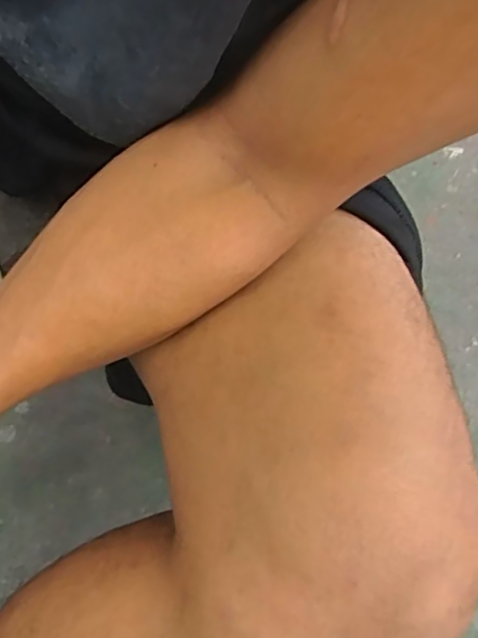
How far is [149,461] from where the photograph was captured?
1.478 ft

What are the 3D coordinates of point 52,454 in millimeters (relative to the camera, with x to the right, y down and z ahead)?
(-156, 114, 446)

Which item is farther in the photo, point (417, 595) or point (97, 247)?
point (97, 247)

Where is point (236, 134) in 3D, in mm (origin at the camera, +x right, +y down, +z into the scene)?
(-2, -80, 255)

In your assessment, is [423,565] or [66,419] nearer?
[423,565]

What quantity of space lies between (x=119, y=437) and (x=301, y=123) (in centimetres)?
31.5

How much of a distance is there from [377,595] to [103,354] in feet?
0.554

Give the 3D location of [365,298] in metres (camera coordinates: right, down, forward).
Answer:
(0.058, -0.008, 0.261)

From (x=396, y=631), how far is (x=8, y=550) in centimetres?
34.0

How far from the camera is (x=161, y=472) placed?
44.3 cm

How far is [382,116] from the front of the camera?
0.211 m

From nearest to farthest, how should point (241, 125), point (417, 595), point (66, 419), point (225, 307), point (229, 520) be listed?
1. point (417, 595)
2. point (229, 520)
3. point (241, 125)
4. point (225, 307)
5. point (66, 419)

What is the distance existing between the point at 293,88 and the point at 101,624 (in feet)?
0.767

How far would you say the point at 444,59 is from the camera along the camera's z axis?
0.629 feet

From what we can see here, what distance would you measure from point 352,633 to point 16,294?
0.211m

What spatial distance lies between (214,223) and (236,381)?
0.236 ft

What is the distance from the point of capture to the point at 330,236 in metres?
0.296

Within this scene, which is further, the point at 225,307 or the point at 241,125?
the point at 225,307

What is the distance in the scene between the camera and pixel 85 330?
10.51 inches

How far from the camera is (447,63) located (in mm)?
193

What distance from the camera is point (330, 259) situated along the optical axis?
0.283 metres

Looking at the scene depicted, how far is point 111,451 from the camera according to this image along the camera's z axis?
1.468 ft

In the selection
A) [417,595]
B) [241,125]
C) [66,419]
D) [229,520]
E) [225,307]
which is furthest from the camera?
[66,419]
